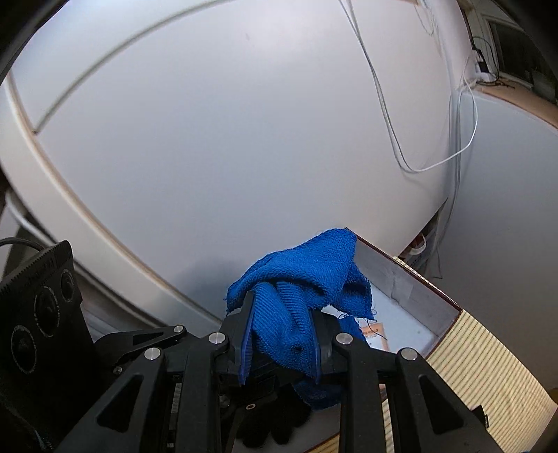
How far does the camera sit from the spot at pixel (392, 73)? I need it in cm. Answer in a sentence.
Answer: The spot at pixel (392, 73) sits 18.8 cm from the camera.
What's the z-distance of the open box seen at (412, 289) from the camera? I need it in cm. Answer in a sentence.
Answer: From the lens, the open box seen at (412, 289) is about 21.6 cm away.
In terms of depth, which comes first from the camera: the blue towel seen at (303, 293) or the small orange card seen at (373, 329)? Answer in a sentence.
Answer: Looking at the blue towel seen at (303, 293) and the small orange card seen at (373, 329), what sits nearer the lens is the blue towel.
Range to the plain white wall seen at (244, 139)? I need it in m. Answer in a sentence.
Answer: The plain white wall seen at (244, 139) sits 0.166 m from the camera.
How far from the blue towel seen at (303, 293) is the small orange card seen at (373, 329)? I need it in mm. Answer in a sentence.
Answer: The estimated distance from the blue towel seen at (303, 293) to the small orange card seen at (373, 329) is 224 mm.
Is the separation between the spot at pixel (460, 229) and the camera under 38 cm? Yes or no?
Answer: no
